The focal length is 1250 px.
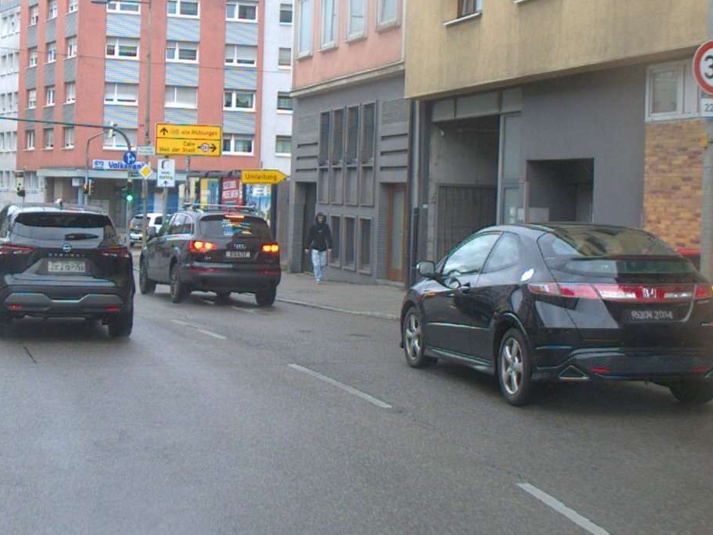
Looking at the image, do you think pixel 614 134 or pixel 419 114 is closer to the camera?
pixel 614 134

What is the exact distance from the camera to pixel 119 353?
44.9ft

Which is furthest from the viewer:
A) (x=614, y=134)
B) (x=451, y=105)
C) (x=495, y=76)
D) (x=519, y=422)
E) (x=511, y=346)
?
(x=451, y=105)

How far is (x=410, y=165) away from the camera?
28647mm

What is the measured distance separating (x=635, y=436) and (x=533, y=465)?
1528 millimetres

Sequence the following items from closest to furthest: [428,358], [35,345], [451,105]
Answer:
1. [428,358]
2. [35,345]
3. [451,105]

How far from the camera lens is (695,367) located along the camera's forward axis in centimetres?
972

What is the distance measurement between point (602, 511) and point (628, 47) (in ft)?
43.6

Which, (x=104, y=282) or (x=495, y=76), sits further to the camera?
(x=495, y=76)

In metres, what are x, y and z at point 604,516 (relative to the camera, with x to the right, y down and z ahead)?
(1.26, 1.21, 6.67)

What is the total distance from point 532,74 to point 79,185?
59100 millimetres

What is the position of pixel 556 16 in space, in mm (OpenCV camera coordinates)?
(3327, -3998, 21170)

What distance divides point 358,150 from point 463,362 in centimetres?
2073

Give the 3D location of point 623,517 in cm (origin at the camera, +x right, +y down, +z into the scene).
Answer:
(137, 123, 671)

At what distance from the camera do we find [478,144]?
93.0ft

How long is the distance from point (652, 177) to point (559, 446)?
37.1 ft

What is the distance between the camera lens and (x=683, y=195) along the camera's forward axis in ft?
60.8

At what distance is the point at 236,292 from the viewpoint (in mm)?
22603

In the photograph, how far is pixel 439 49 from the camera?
85.3 feet

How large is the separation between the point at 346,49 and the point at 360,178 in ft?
11.5

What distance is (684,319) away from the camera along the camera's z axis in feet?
32.0

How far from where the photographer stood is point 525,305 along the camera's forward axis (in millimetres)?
9864

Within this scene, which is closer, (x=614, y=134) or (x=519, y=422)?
(x=519, y=422)
